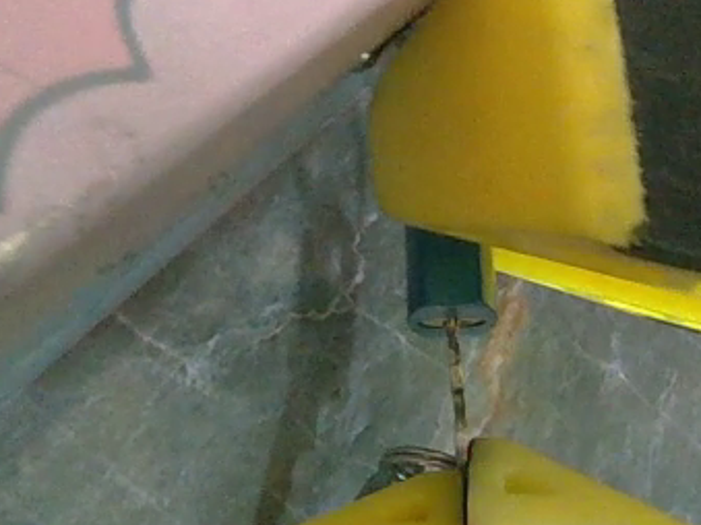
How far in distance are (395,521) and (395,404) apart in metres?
0.055

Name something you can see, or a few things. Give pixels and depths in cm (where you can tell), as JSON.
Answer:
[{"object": "padlock", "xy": [447, 280], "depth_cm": 9.6}, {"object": "thin key", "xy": [458, 385]}]

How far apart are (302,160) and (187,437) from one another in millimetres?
49

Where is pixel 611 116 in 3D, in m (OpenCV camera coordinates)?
(0.019, -0.011, 0.058)

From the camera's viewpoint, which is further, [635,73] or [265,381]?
[265,381]

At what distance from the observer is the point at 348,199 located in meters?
0.142

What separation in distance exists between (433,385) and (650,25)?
0.088m

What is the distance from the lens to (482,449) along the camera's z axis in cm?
8.6

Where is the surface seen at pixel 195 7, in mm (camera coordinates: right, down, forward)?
(-9, -16, 51)

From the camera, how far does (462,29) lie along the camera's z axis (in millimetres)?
74

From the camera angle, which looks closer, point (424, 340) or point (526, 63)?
point (526, 63)

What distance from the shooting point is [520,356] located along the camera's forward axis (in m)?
0.145

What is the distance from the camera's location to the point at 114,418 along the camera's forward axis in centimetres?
11.6

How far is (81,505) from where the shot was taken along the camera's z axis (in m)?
0.111

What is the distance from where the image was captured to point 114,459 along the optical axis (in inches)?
4.48

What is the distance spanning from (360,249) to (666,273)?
3.23 inches

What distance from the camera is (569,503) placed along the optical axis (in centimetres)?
7.3

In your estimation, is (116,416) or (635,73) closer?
(635,73)
